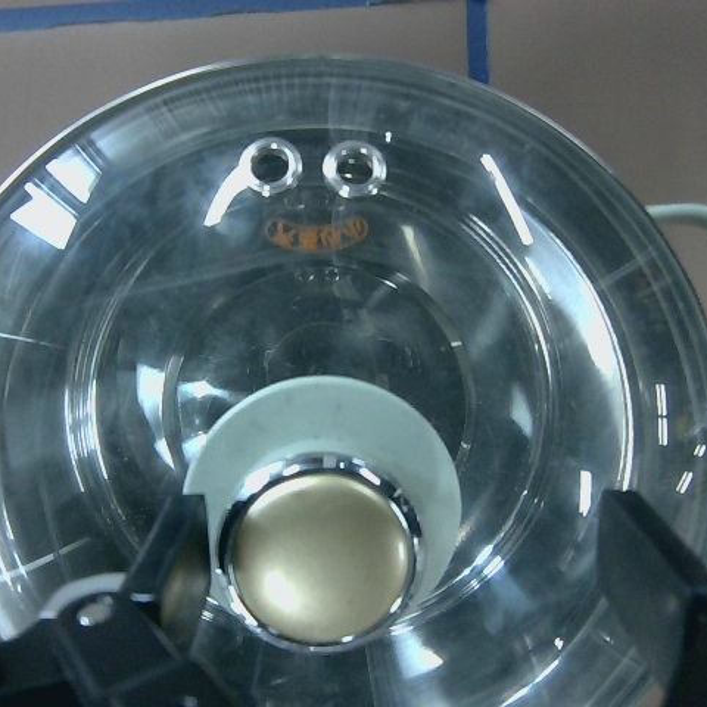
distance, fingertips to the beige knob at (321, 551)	0.025 metres.
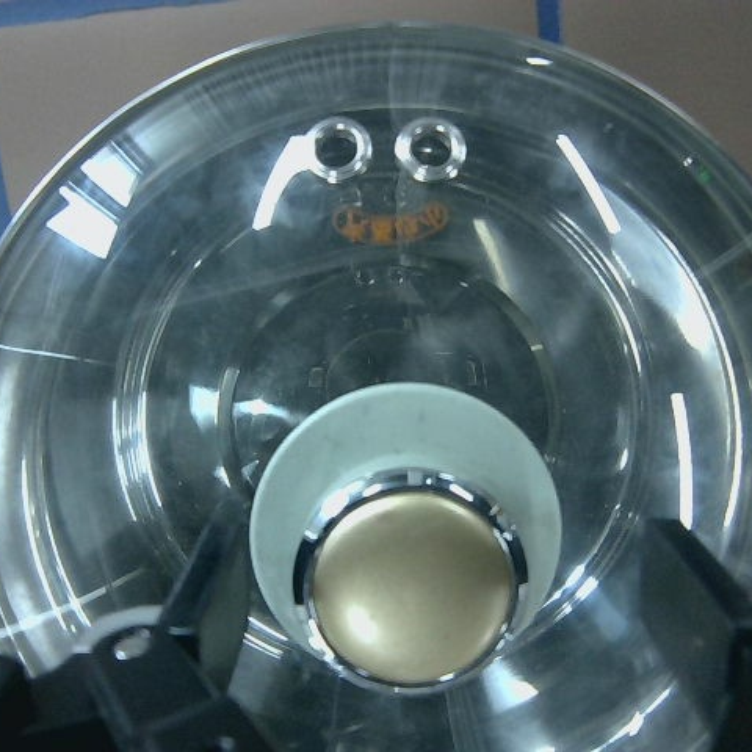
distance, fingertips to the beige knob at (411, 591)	0.025 metres.
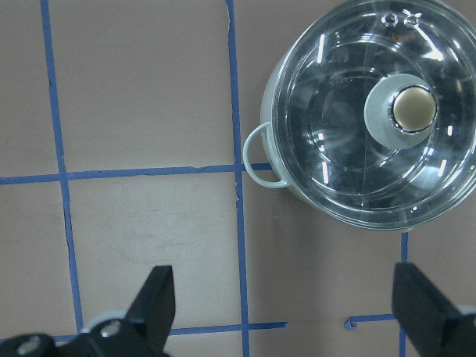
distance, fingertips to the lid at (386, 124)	0.219 metres.
